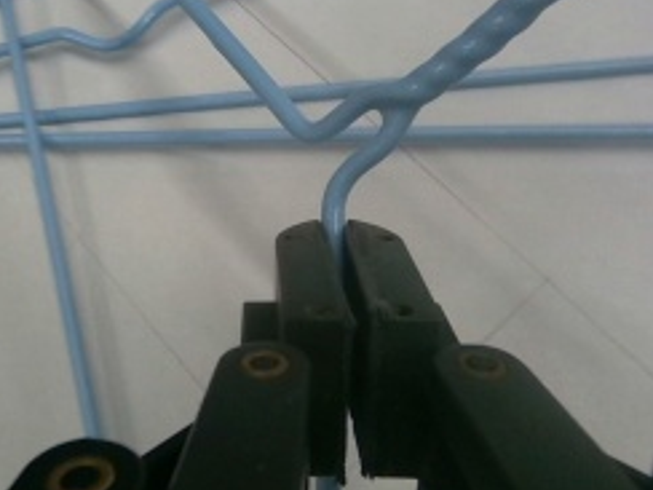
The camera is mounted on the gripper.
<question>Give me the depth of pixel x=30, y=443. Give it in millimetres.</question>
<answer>160 mm</answer>
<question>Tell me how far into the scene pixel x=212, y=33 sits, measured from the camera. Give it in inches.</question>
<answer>7.5 in</answer>
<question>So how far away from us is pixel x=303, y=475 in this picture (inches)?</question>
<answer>2.2 in</answer>
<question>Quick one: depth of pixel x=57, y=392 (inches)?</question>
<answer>6.5 in</answer>
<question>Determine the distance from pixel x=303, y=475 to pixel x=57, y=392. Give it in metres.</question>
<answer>0.134 m</answer>
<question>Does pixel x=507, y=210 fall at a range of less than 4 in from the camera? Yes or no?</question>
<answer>no</answer>
